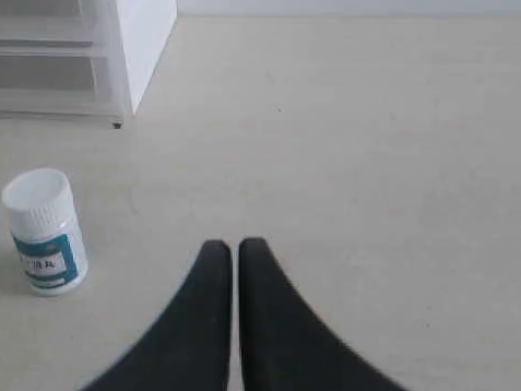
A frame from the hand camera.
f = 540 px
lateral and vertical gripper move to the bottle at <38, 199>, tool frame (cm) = left: 10.8 and down: 6.8
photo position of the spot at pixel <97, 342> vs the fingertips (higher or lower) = lower
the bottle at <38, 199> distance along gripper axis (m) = 0.168
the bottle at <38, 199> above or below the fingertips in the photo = above
